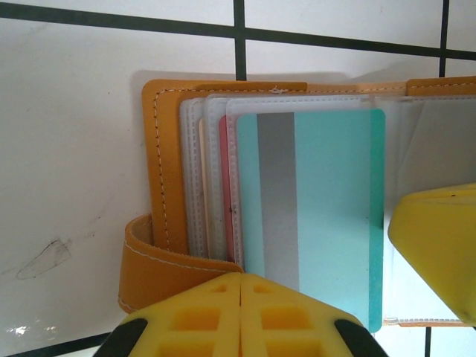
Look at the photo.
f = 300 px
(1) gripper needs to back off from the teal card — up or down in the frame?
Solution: down
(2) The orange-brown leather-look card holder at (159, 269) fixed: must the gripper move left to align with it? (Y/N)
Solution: Y
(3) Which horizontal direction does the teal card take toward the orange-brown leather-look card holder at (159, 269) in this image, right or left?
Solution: left
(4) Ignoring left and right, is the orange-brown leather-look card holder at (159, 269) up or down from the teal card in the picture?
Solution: down
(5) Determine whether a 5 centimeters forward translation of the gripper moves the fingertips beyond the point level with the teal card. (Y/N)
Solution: Y
